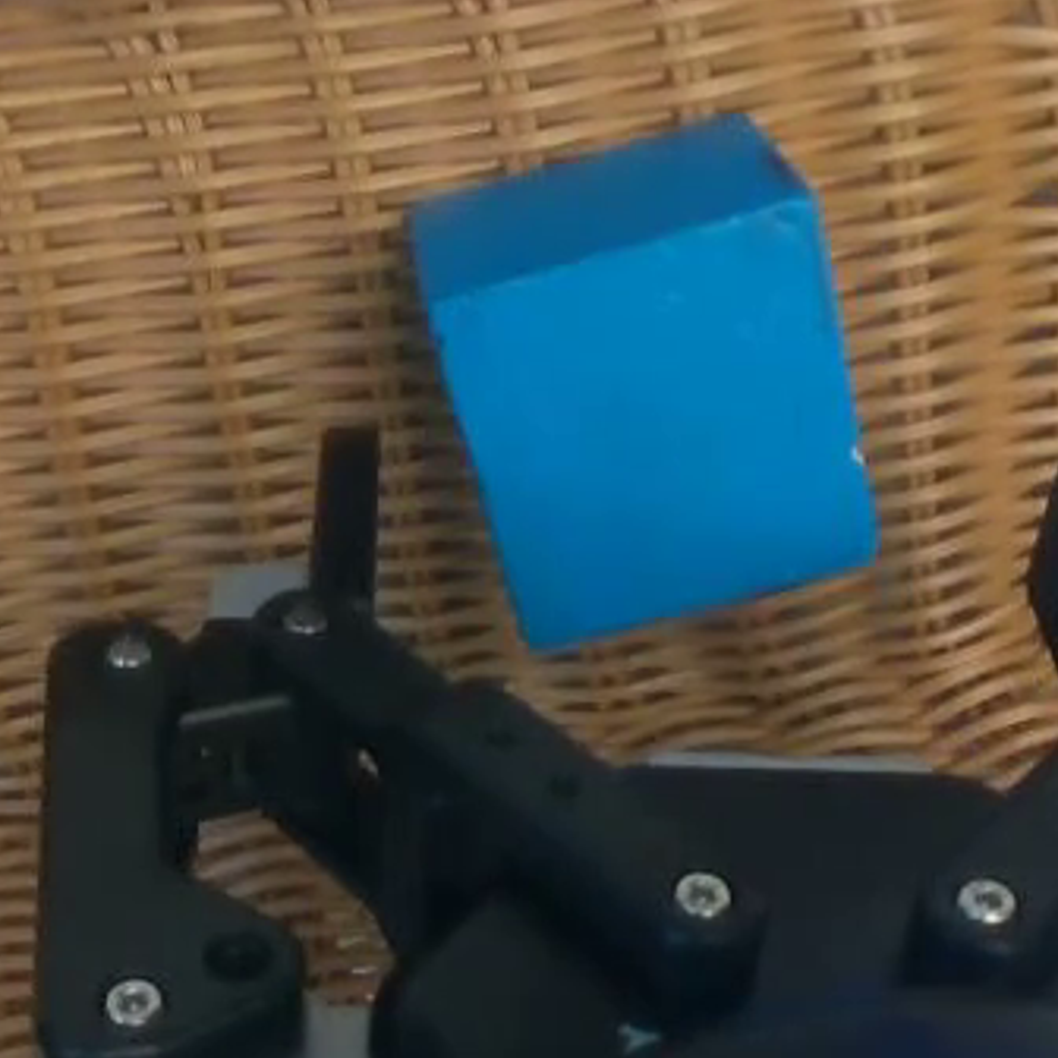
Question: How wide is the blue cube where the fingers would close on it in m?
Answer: 0.05 m.

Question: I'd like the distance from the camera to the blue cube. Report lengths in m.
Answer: 0.24 m.

